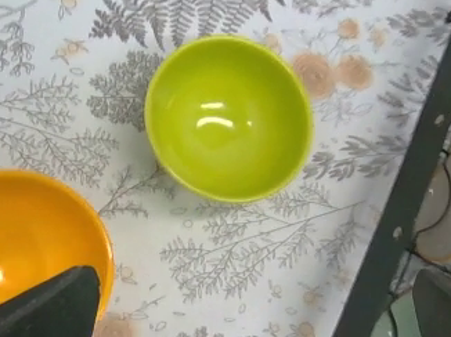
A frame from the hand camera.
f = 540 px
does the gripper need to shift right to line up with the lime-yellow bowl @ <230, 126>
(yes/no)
No.
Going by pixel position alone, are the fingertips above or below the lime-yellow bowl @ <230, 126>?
The fingertips appear below the lime-yellow bowl @ <230, 126> in the image.
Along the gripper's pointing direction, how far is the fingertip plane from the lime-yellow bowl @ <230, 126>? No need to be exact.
0.21 m in the pointing direction.
